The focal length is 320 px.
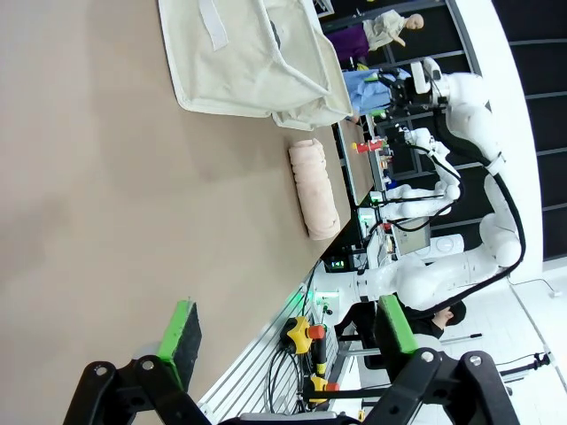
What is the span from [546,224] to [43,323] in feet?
15.327

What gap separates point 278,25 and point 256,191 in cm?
33.7

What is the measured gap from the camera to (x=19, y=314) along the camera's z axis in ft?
0.520

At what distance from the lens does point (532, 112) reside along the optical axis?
2.992 meters

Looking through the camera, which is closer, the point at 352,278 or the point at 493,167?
the point at 493,167

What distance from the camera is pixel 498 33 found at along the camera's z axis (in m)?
2.956

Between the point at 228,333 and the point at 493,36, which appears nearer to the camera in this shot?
the point at 228,333

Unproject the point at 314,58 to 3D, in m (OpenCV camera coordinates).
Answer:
(0.058, -0.299, 0.555)

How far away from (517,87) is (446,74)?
3644 millimetres

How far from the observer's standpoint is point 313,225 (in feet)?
2.226

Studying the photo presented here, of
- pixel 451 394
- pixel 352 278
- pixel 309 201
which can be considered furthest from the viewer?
pixel 352 278

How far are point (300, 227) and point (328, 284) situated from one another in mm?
465

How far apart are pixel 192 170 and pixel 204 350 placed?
0.210m

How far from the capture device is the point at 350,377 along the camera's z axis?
121.2 cm

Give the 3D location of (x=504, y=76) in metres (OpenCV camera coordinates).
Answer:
(2.773, -1.767, 3.070)

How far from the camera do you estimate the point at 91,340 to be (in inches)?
8.27

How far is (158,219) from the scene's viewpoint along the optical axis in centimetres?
30.7

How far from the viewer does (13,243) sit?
16.5cm

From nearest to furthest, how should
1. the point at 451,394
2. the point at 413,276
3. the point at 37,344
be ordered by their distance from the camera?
the point at 451,394, the point at 37,344, the point at 413,276

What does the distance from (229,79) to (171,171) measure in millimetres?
124

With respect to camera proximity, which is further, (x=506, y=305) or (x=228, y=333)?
(x=506, y=305)

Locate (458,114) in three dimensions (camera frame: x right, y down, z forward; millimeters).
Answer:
(450, -264, 711)

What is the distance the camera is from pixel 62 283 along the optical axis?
198 mm
